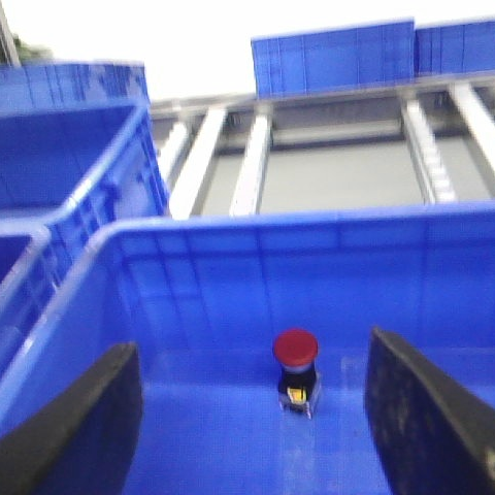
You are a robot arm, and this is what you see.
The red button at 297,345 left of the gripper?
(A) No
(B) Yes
A
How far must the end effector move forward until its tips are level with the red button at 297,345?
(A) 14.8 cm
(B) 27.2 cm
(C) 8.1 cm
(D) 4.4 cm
B
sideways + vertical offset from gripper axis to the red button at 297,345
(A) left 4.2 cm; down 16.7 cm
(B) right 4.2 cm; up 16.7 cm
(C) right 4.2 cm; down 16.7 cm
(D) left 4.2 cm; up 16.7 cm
C
